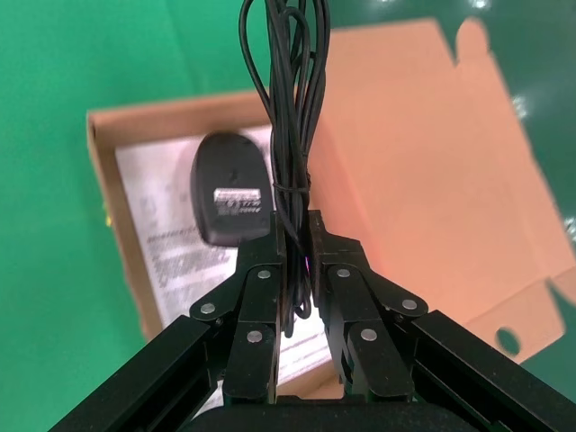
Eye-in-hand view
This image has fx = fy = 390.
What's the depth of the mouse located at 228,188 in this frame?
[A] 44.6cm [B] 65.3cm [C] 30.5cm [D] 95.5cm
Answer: [C] 30.5cm
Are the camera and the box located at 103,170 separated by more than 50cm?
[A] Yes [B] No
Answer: [B] No
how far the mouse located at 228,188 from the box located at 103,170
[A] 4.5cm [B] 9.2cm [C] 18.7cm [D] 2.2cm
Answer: [B] 9.2cm
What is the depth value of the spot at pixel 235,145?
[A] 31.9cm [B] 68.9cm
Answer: [A] 31.9cm
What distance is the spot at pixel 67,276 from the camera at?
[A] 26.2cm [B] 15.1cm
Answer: [A] 26.2cm
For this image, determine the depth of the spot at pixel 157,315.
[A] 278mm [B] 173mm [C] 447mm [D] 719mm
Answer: [A] 278mm
